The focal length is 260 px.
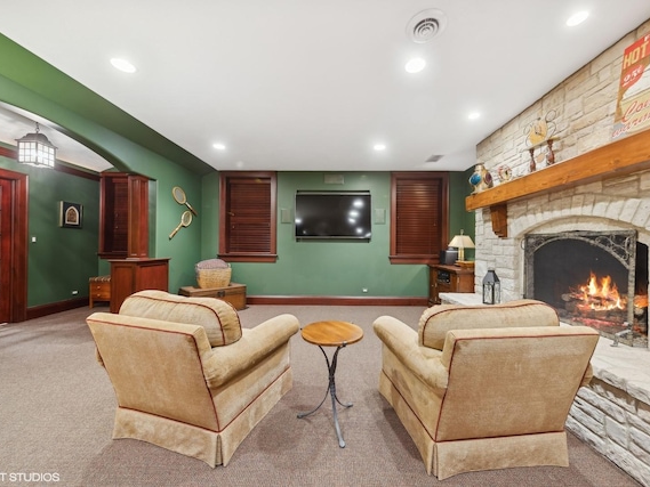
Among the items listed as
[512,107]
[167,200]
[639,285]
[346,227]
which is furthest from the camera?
[346,227]

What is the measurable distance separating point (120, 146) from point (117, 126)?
329 mm

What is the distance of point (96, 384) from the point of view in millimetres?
2247

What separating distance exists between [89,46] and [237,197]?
11.0ft

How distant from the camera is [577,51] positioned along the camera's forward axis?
1.83 metres

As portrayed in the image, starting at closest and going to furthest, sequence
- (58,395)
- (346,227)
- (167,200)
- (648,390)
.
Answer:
(648,390) < (58,395) < (167,200) < (346,227)

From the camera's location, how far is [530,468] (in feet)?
4.47

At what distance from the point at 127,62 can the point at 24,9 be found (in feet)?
1.67

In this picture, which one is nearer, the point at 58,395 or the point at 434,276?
the point at 58,395

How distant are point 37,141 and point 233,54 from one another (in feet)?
9.06

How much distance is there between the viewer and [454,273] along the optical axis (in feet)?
13.0

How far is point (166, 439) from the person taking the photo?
1513mm

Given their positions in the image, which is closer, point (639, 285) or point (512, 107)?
point (639, 285)

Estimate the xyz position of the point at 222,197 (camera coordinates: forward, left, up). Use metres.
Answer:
(5.08, 1.94, 0.87)

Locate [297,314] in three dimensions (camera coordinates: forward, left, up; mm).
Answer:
(4385, 441, -1168)

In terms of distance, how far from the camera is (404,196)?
5007mm

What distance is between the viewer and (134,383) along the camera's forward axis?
4.86ft

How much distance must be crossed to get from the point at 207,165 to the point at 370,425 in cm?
462

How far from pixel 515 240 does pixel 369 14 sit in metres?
2.56

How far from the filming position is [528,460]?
1344 millimetres

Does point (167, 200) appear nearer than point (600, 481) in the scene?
No

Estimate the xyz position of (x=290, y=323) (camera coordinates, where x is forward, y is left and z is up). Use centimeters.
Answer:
(194, 24, -58)

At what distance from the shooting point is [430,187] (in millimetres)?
4994
